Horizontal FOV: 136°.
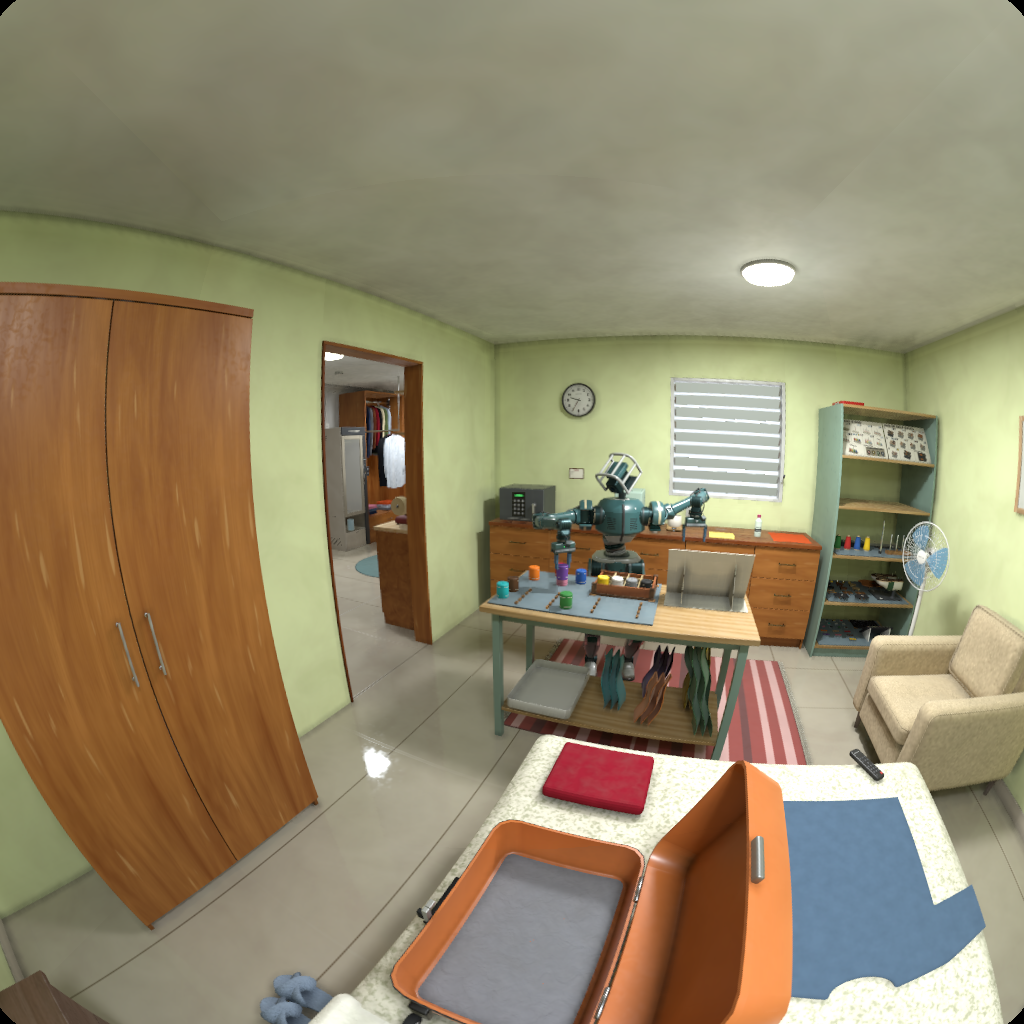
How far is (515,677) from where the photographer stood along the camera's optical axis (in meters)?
2.733

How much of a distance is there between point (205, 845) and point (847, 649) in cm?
402.5

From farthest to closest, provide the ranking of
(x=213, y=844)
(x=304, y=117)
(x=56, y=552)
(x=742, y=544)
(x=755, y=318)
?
(x=742, y=544), (x=755, y=318), (x=213, y=844), (x=304, y=117), (x=56, y=552)

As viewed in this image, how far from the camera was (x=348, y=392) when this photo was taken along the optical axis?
6364 millimetres

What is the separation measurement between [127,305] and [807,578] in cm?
394.4

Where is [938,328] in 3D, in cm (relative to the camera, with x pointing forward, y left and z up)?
(165.3, -284.1, 122.2)

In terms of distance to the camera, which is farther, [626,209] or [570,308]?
[570,308]

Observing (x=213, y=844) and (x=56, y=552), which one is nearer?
(x=56, y=552)

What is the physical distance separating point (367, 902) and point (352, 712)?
131.1 centimetres

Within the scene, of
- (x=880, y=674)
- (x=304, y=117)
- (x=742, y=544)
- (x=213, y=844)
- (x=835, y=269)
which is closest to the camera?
(x=304, y=117)

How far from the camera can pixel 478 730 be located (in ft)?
7.086

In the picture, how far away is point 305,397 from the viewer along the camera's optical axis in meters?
1.950

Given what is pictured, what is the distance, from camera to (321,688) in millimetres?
2129

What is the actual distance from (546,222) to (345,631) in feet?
10.709

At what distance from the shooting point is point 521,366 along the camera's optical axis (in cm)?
381.0

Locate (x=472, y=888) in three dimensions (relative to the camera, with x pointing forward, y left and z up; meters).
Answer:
(0.696, 0.088, -0.838)

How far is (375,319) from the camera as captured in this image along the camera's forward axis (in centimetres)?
235.5

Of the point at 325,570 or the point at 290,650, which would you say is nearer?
the point at 290,650

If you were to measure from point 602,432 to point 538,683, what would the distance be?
2213 mm

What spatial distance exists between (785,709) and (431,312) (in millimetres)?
3512

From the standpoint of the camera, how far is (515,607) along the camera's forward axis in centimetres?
191.4

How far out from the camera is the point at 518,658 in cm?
299.5

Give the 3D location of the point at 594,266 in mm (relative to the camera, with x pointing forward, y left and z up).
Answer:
(1939, -425, 1264)
